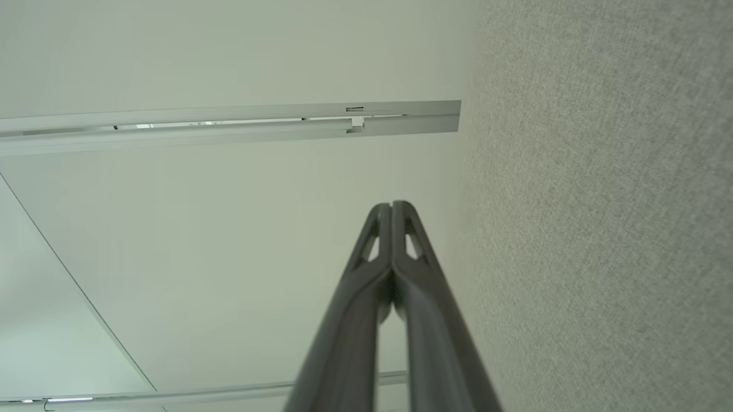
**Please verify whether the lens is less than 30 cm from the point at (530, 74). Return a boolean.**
true

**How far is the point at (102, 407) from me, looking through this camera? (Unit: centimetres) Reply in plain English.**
Approximately 130.5 cm.

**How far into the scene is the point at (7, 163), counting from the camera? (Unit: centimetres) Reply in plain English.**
Its depth is about 77.2 cm.

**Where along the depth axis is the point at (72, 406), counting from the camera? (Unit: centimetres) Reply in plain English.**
I'd say 128.0 cm.

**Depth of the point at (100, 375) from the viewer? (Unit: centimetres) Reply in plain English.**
Roughly 121.1 cm from the viewpoint.

